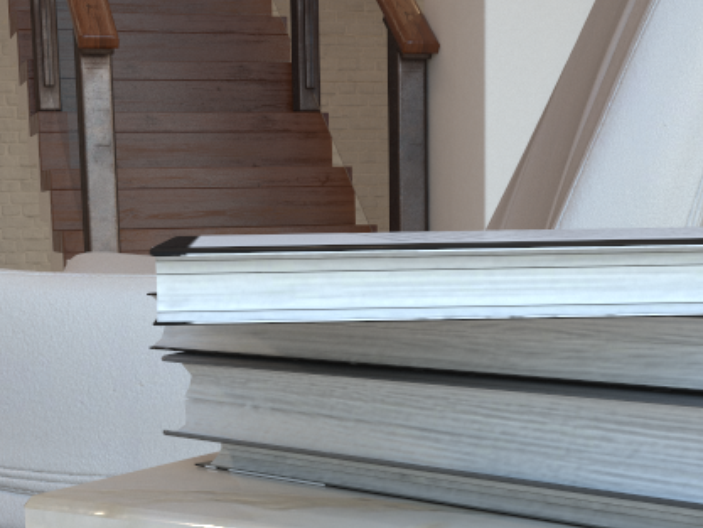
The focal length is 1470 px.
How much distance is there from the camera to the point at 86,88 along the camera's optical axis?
4023mm

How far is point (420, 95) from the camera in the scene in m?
4.31

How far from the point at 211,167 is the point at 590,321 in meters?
4.53

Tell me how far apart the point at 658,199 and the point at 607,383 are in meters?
1.27

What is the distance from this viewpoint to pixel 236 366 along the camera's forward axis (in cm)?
42

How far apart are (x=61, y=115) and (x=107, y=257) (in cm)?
252

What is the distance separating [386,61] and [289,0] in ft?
3.60

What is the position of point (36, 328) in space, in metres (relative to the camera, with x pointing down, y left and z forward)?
(0.06, 0.29, 1.37)

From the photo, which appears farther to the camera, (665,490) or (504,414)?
(504,414)

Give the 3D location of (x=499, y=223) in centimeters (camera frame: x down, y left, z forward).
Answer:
(-5, -21, 211)

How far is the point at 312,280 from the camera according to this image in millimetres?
313

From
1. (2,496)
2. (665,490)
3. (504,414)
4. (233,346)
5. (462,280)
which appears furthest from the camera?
(2,496)

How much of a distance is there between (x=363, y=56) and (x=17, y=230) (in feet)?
16.7

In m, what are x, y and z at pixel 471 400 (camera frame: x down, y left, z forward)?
(0.04, -0.03, 0.38)

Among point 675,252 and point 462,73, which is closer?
point 675,252

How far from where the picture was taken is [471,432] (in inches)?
14.9

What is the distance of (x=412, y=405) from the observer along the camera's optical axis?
1.28ft

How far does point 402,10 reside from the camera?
4.33 m

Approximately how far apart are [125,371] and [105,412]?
0.04 meters

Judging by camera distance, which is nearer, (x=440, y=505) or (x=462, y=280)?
(x=462, y=280)

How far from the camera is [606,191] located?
156cm

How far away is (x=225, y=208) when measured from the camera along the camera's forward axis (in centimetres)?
486

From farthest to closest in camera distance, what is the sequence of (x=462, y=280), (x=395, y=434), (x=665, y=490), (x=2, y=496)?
(x=2, y=496) → (x=395, y=434) → (x=665, y=490) → (x=462, y=280)
